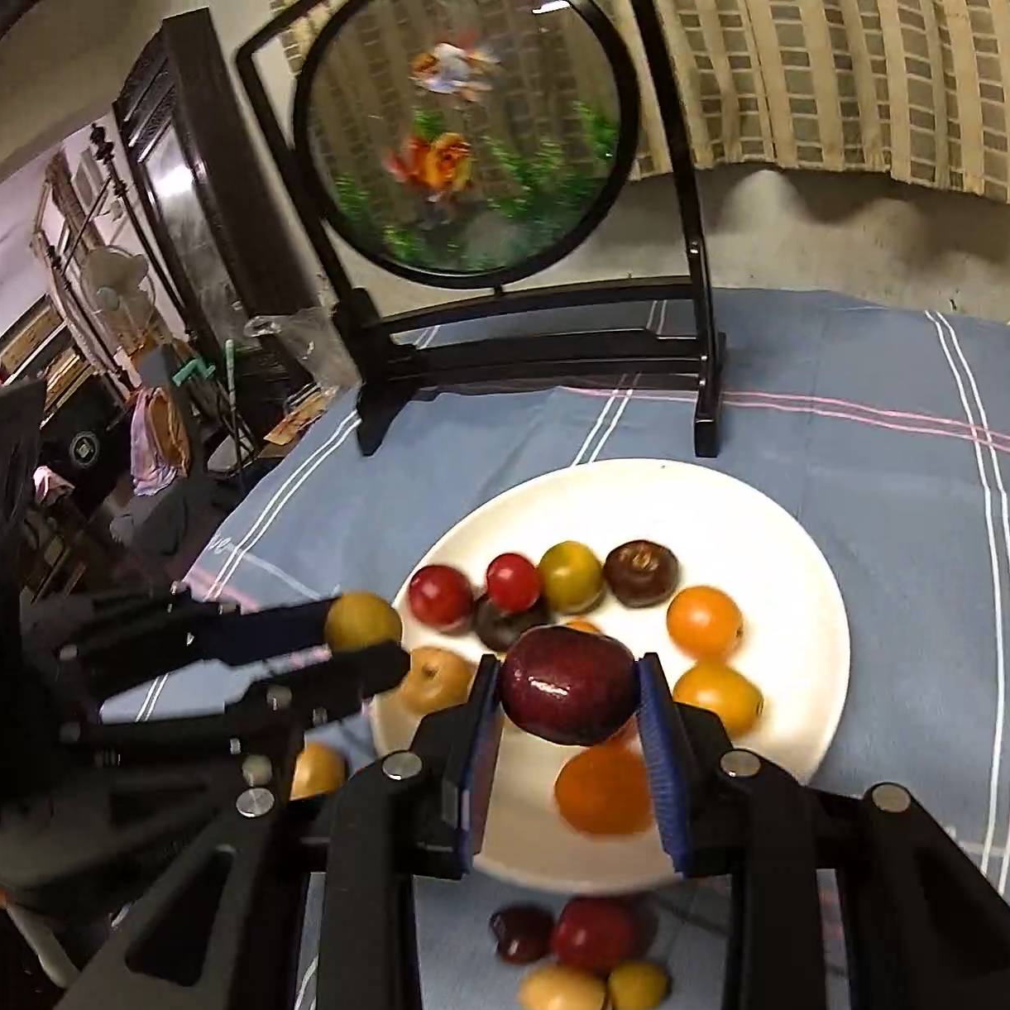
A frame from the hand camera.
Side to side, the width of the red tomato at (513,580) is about 2.9cm.
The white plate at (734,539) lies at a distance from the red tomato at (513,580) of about 12.9cm.
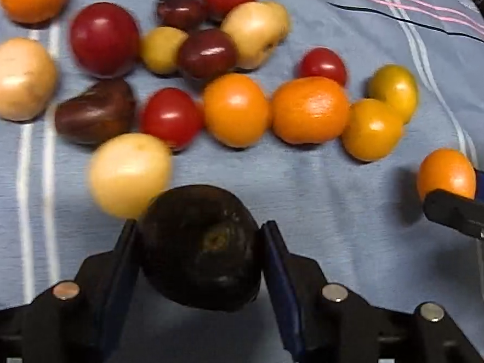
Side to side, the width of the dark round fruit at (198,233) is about 3.7cm.
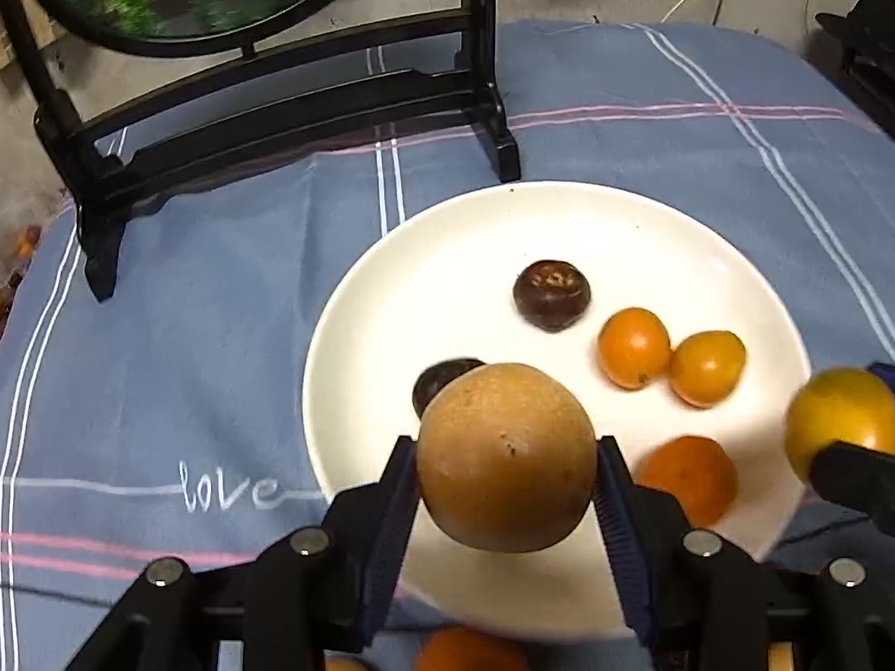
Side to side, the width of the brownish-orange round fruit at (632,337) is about 3.7cm.
